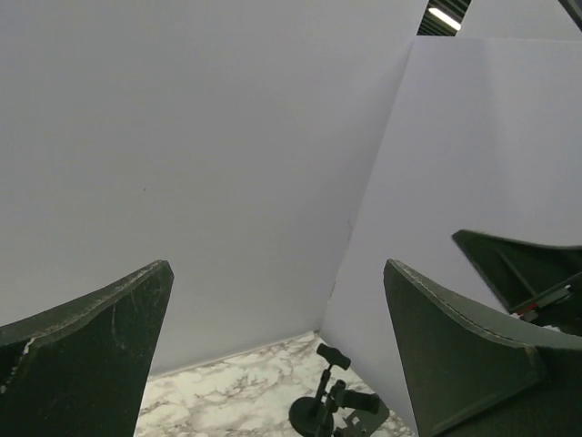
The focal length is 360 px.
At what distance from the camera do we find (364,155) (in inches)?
38.92

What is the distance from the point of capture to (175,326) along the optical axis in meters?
0.86

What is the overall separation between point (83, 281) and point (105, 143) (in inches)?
10.83

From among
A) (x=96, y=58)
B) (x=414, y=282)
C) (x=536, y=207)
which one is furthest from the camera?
(x=536, y=207)

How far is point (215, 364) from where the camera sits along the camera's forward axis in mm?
967

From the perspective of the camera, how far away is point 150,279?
127 mm

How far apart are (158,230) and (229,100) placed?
29.5 cm

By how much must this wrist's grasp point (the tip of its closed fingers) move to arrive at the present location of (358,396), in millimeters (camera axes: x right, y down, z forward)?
(118, 280, 462)

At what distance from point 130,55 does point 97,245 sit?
1.119ft

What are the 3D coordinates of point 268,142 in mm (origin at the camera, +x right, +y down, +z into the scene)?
(-56, -176, 782)

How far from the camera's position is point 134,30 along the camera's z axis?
1.770 ft

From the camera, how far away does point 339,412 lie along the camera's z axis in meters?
0.91

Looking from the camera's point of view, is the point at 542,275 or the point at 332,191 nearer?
the point at 542,275

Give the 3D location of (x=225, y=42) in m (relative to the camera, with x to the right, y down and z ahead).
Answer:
(-0.121, -0.321, 0.630)

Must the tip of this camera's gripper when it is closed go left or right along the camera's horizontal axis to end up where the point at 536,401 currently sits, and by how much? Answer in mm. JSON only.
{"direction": "right", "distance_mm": 48}

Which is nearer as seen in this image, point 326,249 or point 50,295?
point 50,295

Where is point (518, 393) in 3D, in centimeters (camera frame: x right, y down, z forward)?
(4.0, 3.0, 6.2)

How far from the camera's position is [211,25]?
60.3cm

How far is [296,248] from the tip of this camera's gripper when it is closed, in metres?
0.84

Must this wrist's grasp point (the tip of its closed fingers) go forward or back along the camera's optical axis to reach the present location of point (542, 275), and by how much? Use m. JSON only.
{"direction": "forward", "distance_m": 0.135}

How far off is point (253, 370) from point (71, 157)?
703 millimetres

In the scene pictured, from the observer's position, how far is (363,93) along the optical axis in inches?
34.75

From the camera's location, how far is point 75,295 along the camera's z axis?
676mm

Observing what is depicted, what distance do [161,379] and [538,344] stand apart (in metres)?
0.97

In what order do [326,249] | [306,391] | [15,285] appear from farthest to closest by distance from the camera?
[326,249], [306,391], [15,285]

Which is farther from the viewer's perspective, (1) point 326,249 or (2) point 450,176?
(1) point 326,249

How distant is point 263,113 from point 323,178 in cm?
26.4
